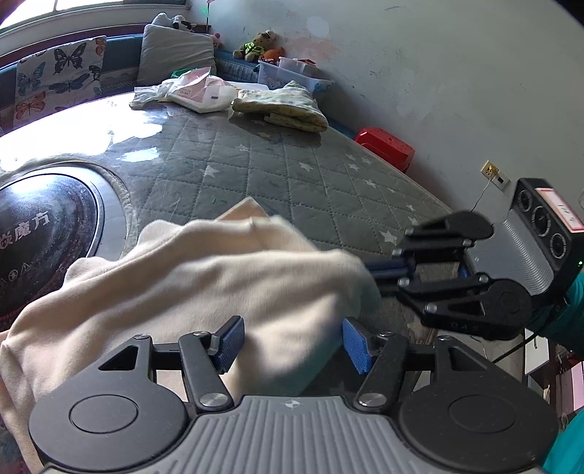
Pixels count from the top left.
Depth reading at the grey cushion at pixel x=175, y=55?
1.347 m.

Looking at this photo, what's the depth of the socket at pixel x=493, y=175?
1.187 m.

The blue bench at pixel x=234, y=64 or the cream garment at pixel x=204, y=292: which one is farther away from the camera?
The blue bench.

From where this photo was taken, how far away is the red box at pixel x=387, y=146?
1.229 m.

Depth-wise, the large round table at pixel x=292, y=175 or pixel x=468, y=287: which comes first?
Pixel x=468, y=287.

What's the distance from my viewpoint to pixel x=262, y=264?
0.187 m.

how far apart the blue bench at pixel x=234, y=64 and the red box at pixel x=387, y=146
1.286 m.

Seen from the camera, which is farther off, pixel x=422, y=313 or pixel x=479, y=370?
Pixel x=422, y=313.

